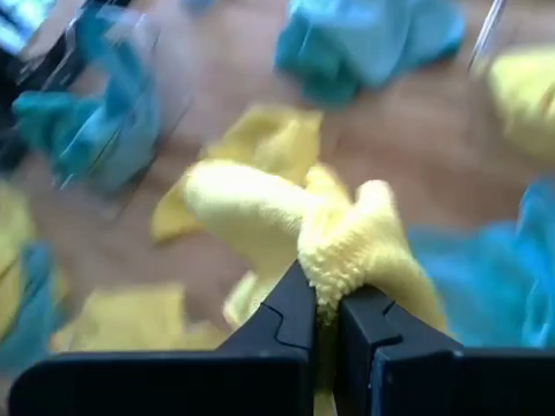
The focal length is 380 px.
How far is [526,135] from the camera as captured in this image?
0.35m

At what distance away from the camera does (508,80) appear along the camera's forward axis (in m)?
0.36

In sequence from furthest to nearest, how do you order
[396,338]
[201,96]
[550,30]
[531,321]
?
[201,96], [550,30], [531,321], [396,338]

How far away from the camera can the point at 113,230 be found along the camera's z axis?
50.2cm

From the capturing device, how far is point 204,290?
0.43 metres

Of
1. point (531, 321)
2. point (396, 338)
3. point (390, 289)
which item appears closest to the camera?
point (396, 338)

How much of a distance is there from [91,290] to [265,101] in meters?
0.33

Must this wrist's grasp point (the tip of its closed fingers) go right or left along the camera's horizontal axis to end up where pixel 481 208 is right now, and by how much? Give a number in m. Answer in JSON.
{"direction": "right", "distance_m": 0.192}

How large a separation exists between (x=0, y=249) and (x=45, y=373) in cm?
52.6

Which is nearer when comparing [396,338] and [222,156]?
[396,338]

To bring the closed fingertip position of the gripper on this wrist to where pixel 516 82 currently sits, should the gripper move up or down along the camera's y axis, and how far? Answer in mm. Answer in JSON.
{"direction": "up", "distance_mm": 139}

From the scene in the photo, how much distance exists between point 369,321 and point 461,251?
30.4 cm

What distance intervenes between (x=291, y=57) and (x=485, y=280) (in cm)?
31.5

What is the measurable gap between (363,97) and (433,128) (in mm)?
92

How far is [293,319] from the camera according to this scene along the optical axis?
0.07 meters

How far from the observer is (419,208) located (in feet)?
1.28

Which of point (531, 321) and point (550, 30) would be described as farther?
point (550, 30)

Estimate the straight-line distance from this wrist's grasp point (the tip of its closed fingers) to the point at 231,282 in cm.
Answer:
33.0

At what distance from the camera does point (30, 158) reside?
602 mm

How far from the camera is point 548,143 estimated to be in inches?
13.13

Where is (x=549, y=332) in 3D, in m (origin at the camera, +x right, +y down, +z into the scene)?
(0.192, 0.088, 0.258)

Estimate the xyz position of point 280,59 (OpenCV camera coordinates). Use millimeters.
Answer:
(4, -181, 456)

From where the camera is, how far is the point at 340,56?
0.42 meters

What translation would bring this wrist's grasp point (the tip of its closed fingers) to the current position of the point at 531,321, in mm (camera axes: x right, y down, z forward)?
(178, 67, 167)

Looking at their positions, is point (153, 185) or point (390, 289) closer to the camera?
point (390, 289)

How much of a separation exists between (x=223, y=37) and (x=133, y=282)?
0.37m

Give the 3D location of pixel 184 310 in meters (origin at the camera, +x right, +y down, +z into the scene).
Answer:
(-0.107, 0.117, 0.432)
